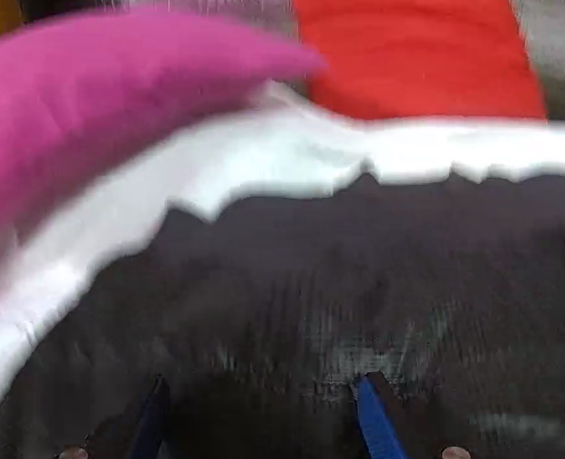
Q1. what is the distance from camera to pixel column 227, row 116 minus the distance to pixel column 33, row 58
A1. Pixel column 227, row 116 is farther by 4.7 in.

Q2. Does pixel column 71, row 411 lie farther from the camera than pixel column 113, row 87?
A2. no

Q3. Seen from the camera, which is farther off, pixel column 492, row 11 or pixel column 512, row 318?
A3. Pixel column 492, row 11, by depth.

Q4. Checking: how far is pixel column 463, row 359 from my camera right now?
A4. I'd say 5.5 in.

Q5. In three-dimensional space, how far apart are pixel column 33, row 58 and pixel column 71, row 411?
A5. Estimated: 10.6 in.

